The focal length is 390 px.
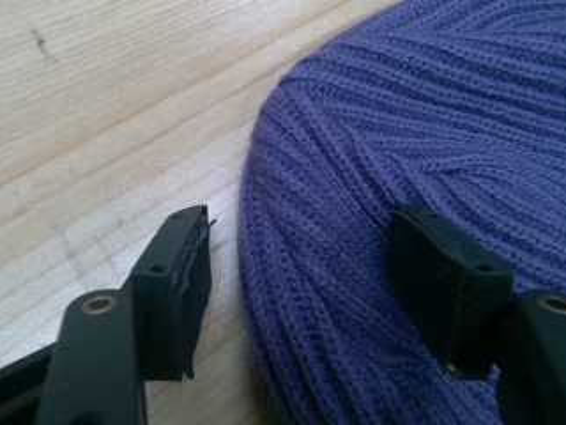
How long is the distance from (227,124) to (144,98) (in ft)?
0.097

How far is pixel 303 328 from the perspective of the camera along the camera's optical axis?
0.089 meters

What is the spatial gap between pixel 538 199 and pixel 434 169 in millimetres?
31

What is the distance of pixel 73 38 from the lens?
0.425 ft

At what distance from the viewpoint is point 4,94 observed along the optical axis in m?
0.120

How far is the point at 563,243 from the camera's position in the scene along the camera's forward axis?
4.09 inches

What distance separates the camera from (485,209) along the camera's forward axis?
104 millimetres

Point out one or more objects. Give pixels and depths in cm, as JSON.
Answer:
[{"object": "beanie", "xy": [451, 140], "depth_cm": 11.5}]

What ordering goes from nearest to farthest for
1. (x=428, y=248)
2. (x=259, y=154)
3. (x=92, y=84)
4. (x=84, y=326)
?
(x=84, y=326)
(x=428, y=248)
(x=259, y=154)
(x=92, y=84)

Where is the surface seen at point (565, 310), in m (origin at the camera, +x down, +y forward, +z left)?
(0.016, 0.064, -0.045)

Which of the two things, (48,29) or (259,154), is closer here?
(259,154)

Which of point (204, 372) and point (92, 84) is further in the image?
point (92, 84)

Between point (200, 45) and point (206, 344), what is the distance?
101 millimetres

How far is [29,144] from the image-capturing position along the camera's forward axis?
11.6cm

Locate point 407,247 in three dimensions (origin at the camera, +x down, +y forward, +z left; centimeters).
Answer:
(0.8, 8.8, -2.8)

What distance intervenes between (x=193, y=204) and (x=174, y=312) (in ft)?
0.178

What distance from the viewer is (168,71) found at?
5.13 inches

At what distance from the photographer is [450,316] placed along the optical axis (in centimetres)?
7.3
